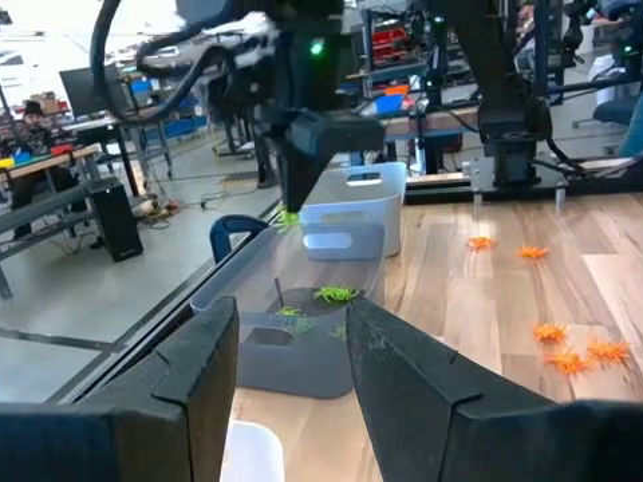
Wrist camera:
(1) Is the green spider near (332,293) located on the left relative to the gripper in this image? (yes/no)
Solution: no
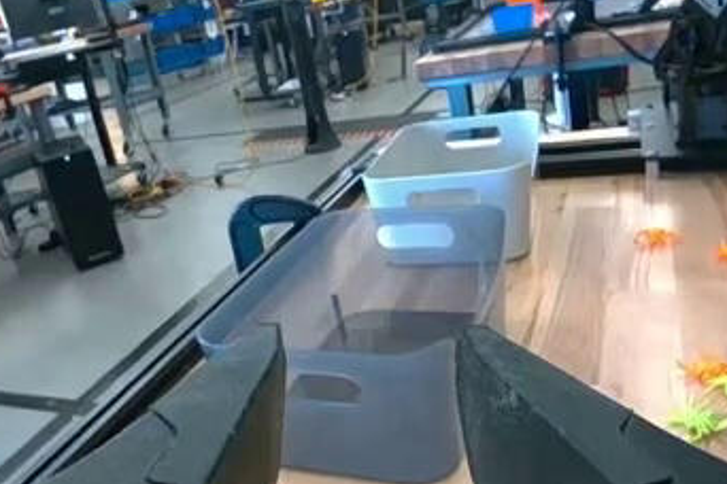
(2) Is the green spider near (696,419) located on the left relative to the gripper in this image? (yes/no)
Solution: no
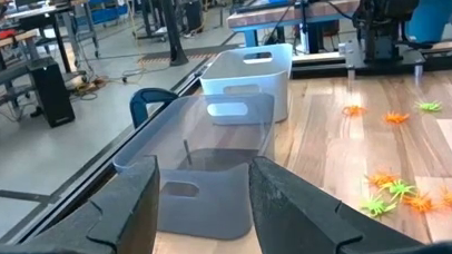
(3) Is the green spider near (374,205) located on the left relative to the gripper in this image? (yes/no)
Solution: no
